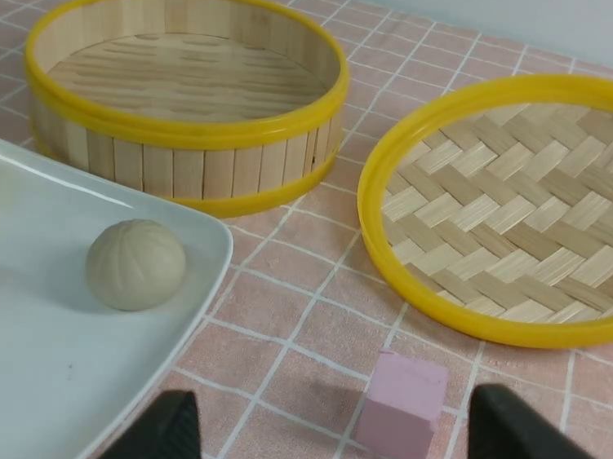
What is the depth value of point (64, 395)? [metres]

Roughly 0.350 metres.

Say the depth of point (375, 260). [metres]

The depth is 0.452 metres.

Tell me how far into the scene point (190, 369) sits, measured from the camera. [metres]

Looks like 0.378 metres.

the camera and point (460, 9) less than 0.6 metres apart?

no

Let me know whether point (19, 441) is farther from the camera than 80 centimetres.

no

